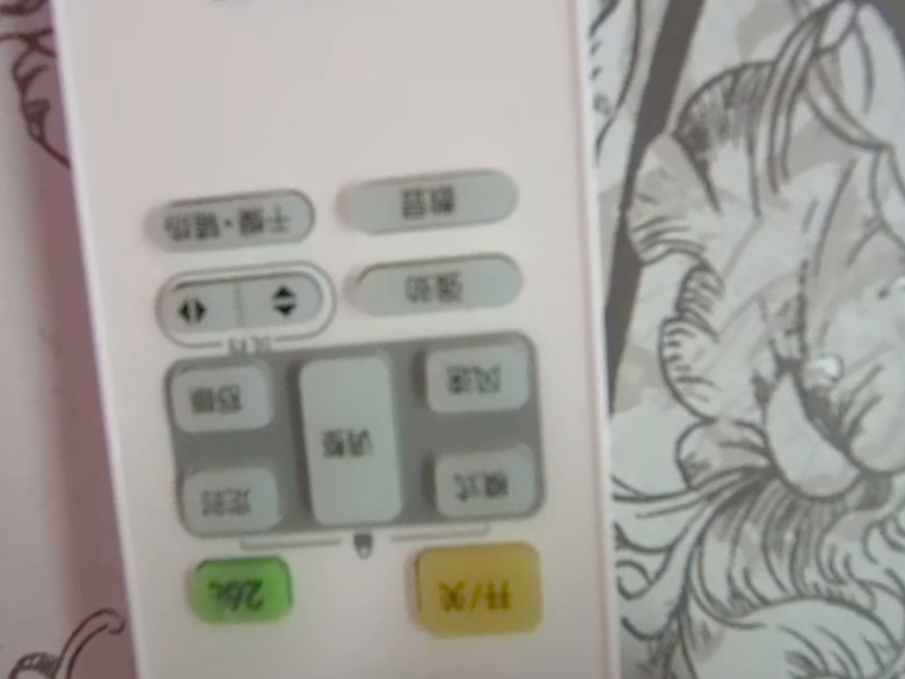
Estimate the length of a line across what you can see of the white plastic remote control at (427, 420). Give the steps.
Actual span ≈ 5.4 cm
Opposite edges: (108, 444), (604, 408)
Apparent span = √((604 - 108)² + (444 - 408)²) = 497 px
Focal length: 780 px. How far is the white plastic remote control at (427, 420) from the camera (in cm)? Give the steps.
Distance = focal length · actual span / apparent span = 780 · 5.4 / 497 = 8.5 cm
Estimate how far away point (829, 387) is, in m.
0.096
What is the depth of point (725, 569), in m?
0.100
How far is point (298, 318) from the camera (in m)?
0.082
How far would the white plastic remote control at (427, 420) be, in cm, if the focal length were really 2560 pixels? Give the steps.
Distance = focal length · actual span / apparent span = 2560 · 5.4 / 497 = 27.8 cm
